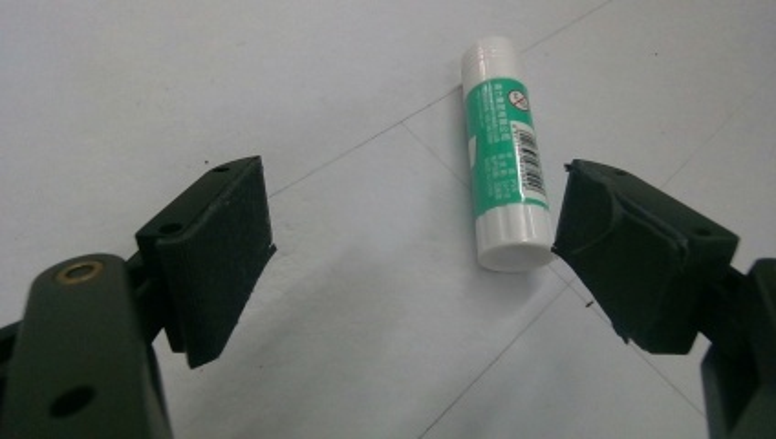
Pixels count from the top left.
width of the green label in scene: 22 millimeters.
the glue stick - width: 24 millimeters.
